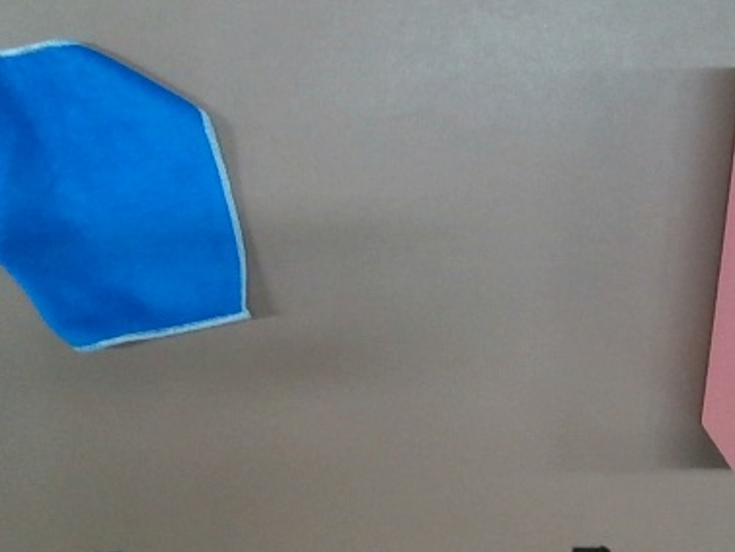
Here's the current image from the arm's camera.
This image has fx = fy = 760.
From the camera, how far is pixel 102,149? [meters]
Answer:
Depth: 0.606 meters.
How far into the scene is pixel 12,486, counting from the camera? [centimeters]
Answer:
I'd say 67.2 centimeters.
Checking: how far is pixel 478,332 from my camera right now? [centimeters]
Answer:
About 62.4 centimeters.
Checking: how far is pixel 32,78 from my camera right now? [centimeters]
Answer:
Looks like 59.6 centimeters.
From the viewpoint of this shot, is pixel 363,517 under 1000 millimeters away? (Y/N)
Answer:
Y
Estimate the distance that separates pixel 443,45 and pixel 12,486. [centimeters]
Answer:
Estimated: 52.6 centimeters.
